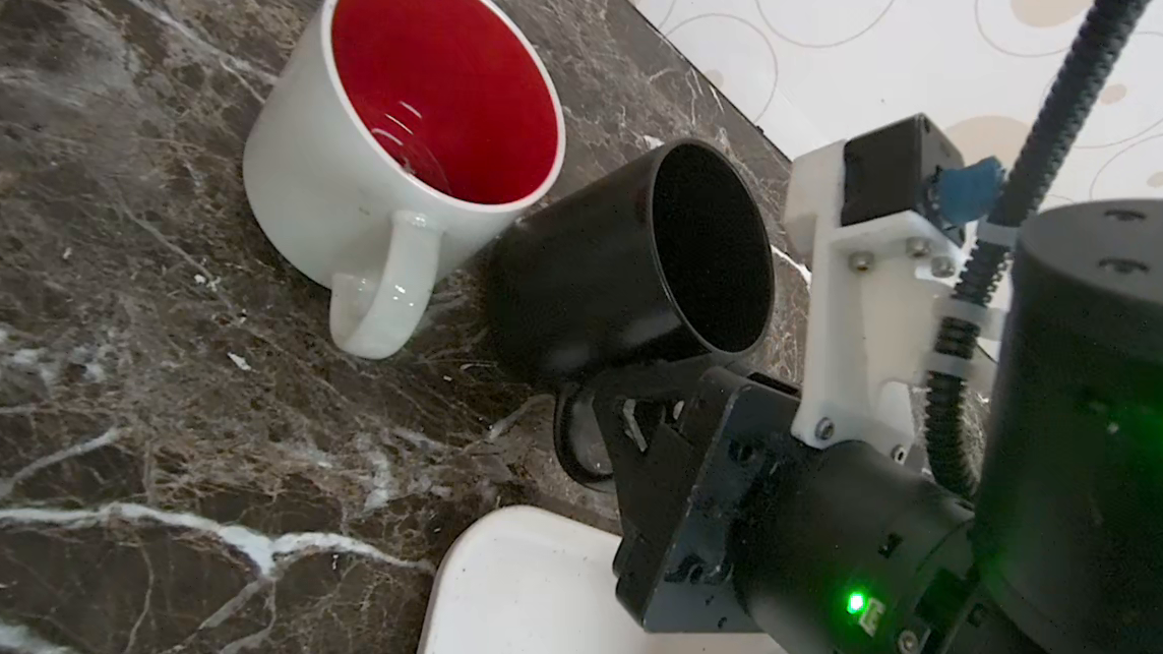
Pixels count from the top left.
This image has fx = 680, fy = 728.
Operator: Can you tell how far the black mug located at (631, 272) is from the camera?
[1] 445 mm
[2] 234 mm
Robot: 2
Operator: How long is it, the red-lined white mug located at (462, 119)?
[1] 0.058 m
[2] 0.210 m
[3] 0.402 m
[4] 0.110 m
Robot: 4
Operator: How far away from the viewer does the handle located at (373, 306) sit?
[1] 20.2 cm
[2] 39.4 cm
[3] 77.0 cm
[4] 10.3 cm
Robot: 1
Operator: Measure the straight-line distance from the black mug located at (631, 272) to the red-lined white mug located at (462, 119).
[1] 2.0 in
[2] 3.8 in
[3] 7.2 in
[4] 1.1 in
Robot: 2
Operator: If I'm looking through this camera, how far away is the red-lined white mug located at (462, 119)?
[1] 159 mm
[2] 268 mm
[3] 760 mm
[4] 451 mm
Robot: 2
